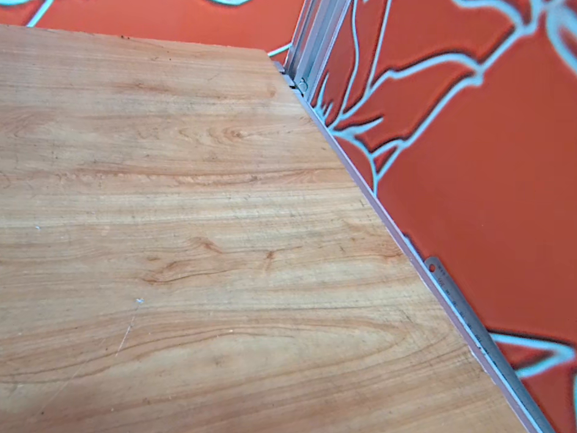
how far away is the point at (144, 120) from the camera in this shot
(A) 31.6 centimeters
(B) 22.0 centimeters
A
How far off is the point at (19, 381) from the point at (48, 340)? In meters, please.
0.021 meters
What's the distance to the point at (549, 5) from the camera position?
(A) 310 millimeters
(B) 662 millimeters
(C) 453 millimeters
A
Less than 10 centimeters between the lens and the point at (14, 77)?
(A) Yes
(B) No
B
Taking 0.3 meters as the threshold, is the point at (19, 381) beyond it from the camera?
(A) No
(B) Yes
A
